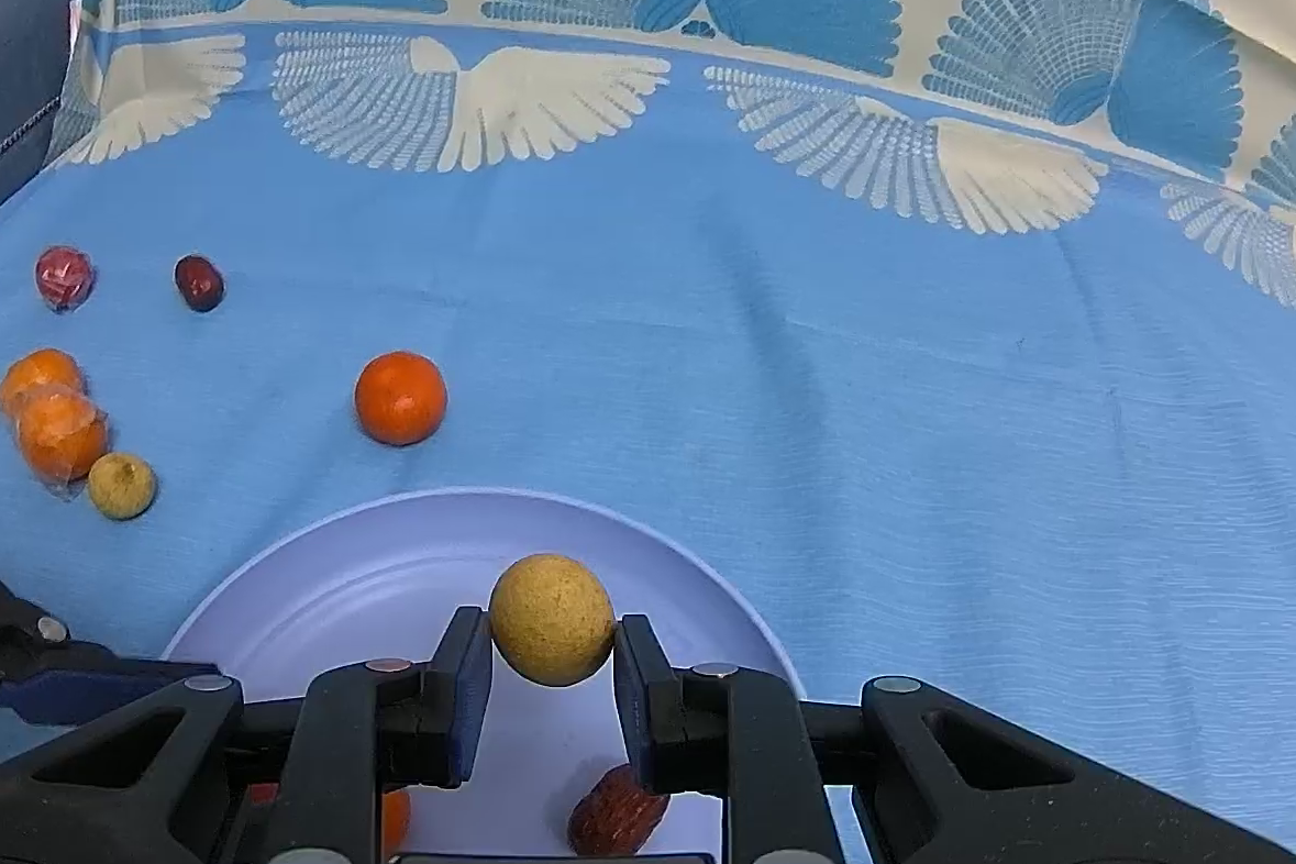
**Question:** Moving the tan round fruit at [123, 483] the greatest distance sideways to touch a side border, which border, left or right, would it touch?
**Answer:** right

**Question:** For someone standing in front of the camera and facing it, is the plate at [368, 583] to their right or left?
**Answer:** right

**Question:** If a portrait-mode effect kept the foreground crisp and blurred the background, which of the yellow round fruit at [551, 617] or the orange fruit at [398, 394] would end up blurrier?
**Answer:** the orange fruit

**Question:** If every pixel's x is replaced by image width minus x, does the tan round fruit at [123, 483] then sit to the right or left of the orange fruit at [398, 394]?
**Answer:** right

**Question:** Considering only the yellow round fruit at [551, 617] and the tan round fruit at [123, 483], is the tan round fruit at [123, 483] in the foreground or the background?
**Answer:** the background

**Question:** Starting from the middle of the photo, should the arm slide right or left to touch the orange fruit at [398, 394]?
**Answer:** left

